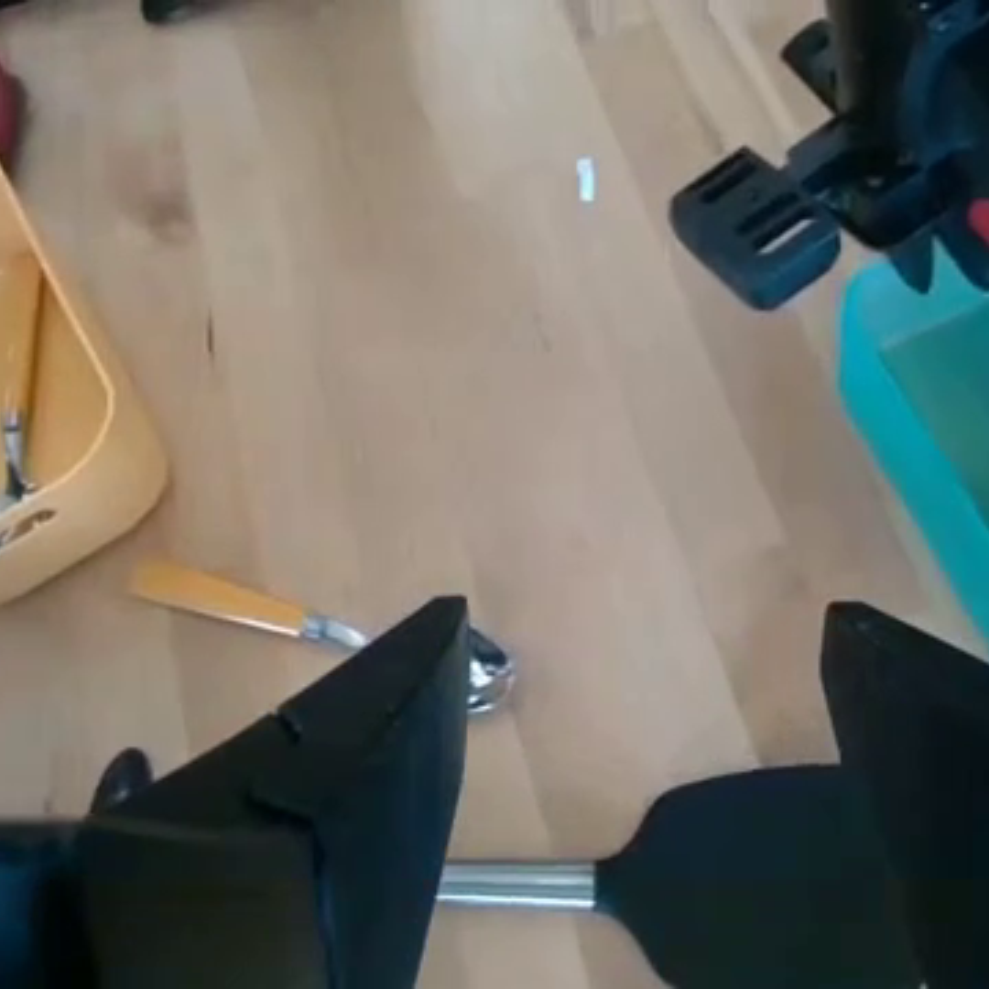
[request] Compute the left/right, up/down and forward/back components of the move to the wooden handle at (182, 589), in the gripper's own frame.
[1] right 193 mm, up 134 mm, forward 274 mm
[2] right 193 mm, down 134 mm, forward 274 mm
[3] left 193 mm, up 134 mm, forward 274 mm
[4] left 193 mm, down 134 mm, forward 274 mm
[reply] [4] left 193 mm, down 134 mm, forward 274 mm
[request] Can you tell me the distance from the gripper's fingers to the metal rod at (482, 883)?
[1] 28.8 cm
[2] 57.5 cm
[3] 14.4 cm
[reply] [1] 28.8 cm
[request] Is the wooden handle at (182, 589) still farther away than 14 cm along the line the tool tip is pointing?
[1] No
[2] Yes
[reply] [2] Yes
